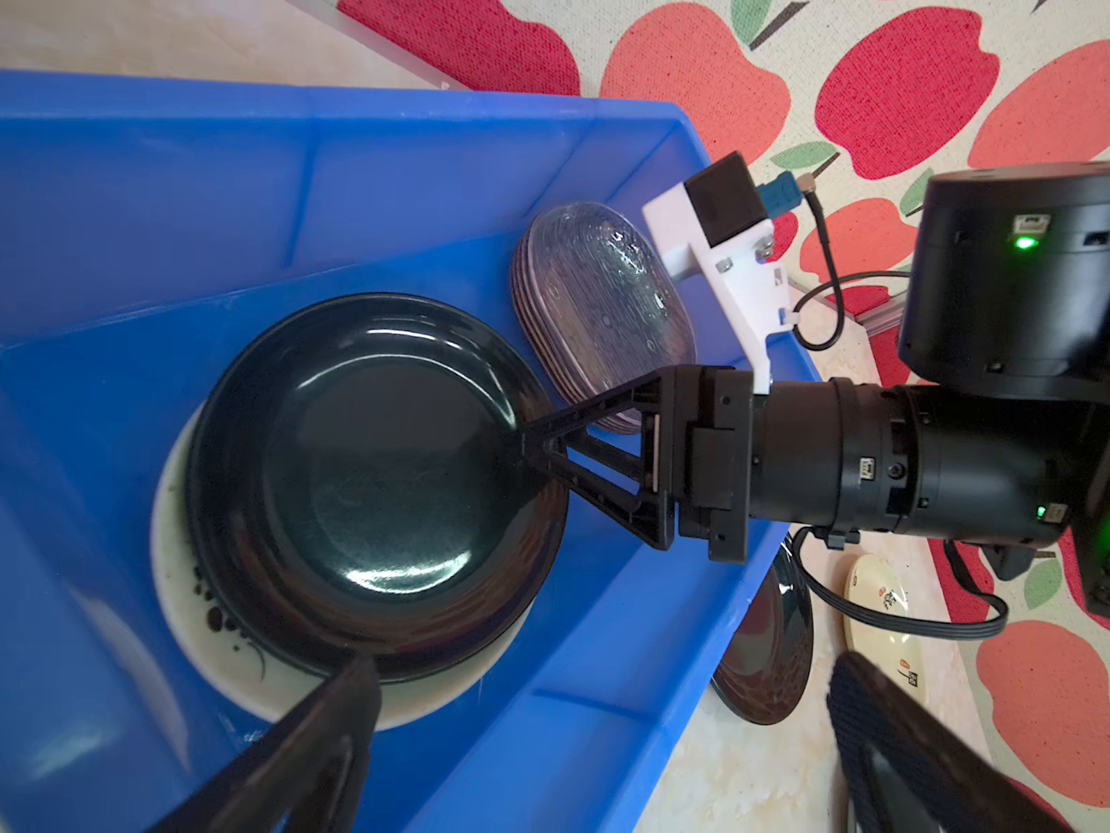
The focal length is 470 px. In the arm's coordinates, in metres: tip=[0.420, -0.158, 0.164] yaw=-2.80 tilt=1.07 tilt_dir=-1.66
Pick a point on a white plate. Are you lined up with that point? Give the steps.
White plate: pixel (239, 663)
Spot straight below the gripper: (412, 666)
Error right in the image ≈ -0.055 m
Error up in the image ≈ 0.001 m
Image right, in the arm's axes = (cos(yaw), sin(yaw)) = (cos(-2.80), sin(-2.80)) = (-0.942, -0.335)
Image up, in the arm's axes = (-sin(yaw), cos(yaw)) = (0.335, -0.942)
Move = error right * image right + error up * image up = -0.055 * (-0.942, -0.335) + 0.001 * (0.335, -0.942) = (0.052, 0.017) m
New position = tip + move = (0.420, -0.158) + (0.052, 0.017) = (0.472, -0.141) m
Length of the move = sqrt(0.052^2 + 0.017^2) = 0.055 m
Lined up (within 0.02 m)? 0.055 >= 0.02, so no
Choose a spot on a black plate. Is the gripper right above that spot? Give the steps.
Black plate: pixel (376, 476)
Spot straight below the gripper: (412, 666)
Error right in the image ≈ -0.026 m
Error up in the image ≈ 0.067 m
Image right, in the arm's axes = (cos(yaw), sin(yaw)) = (cos(-2.80), sin(-2.80)) = (-0.942, -0.335)
Image up, in the arm's axes = (-sin(yaw), cos(yaw)) = (0.335, -0.942)
Move = error right * image right + error up * image up = -0.026 * (-0.942, -0.335) + 0.067 * (0.335, -0.942) = (0.047, -0.054) m
New position = tip + move = (0.420, -0.158) + (0.047, -0.054) = (0.467, -0.212) m
Length of the move = sqrt(0.047^2 + (-0.054)^2) = 0.072 m
Lined up (within 0.02 m)? 0.072 >= 0.02, so no
